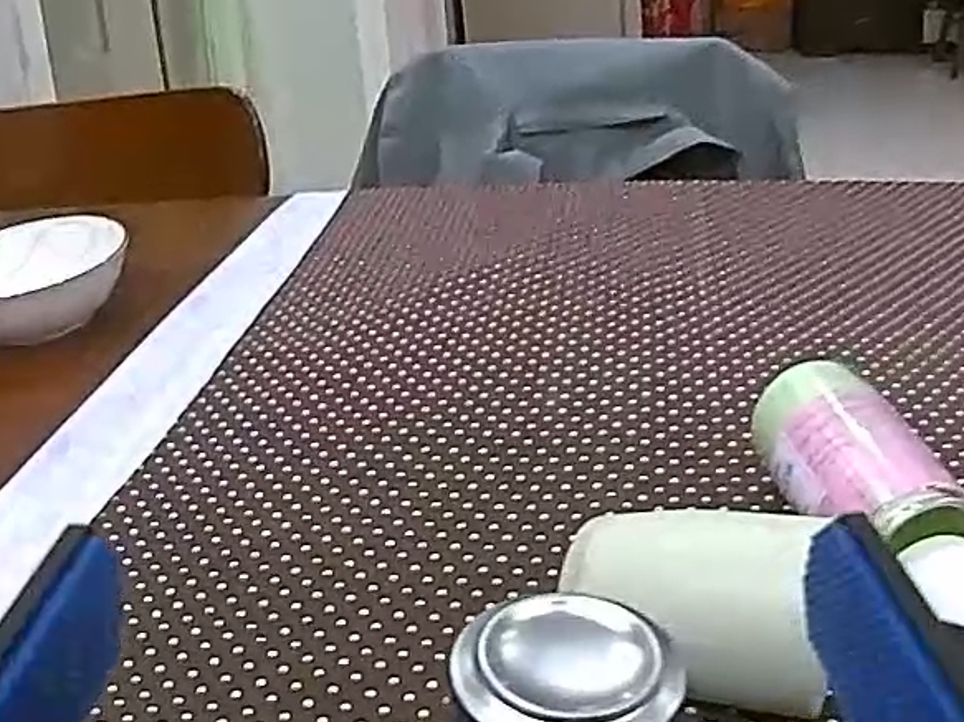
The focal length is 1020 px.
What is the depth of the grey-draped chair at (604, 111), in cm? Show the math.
Physical span ≈ 50.6 cm
Edge pixels: (369, 119), (797, 106)
Span in pixels = √((797 − 369)² + (119 − 106)²) = 428 px
Depth = focal length × physical span / span in pixels = 1020 × 50.6 / 428 = 120.6 cm
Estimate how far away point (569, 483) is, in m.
0.52
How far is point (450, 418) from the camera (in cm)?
59.4
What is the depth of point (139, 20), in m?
2.46
